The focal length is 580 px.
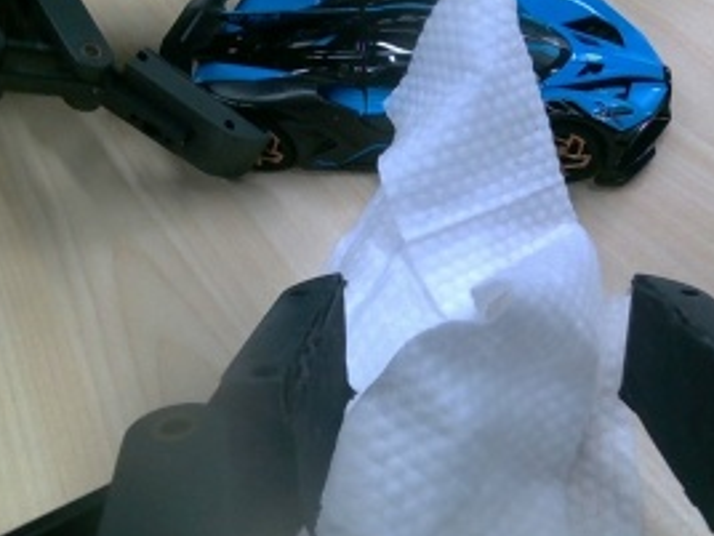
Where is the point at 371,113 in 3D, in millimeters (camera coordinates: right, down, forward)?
(5, -44, 166)

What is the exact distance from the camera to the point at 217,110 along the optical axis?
0.170 meters

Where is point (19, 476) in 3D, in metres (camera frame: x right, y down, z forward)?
(-0.078, 0.049, 0.147)

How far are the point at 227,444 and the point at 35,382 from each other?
0.121 meters

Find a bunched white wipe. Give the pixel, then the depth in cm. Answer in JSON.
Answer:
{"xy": [472, 404], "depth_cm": 9.6}

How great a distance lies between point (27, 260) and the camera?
18.9 centimetres

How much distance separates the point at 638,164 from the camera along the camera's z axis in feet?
0.513

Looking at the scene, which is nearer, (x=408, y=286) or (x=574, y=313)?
(x=574, y=313)

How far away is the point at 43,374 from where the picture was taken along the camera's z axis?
0.533ft

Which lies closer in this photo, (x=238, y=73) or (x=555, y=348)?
(x=555, y=348)

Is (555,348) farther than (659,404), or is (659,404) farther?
(555,348)

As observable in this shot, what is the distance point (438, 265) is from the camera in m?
0.116

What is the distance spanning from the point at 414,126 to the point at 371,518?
8.2cm

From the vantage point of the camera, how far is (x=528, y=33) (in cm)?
16.8

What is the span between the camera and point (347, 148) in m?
0.178

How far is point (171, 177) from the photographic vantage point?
199 millimetres

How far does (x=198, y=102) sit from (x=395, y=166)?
0.072 metres
